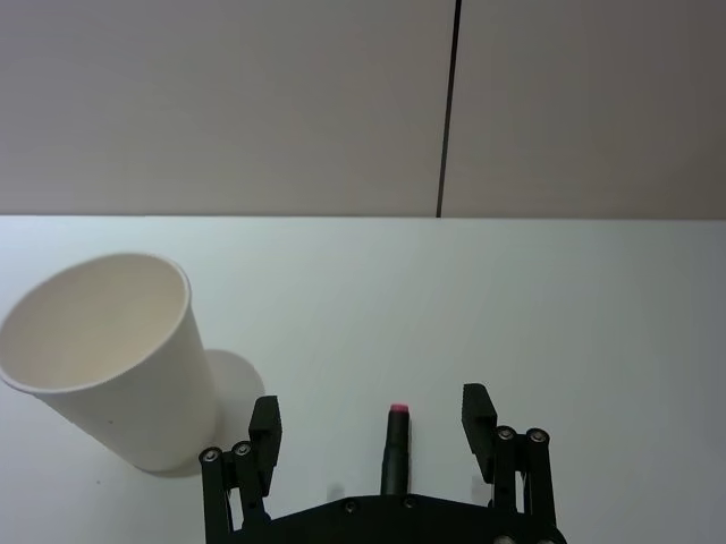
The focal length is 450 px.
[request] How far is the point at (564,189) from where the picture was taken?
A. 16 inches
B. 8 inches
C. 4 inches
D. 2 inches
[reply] A. 16 inches
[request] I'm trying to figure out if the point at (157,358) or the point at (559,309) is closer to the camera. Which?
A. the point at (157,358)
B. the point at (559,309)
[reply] A. the point at (157,358)
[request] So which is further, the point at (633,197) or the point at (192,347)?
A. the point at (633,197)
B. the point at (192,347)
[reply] A. the point at (633,197)
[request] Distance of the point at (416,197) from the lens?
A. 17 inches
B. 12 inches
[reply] A. 17 inches
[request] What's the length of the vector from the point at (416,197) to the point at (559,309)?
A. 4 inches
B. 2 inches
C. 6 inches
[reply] C. 6 inches
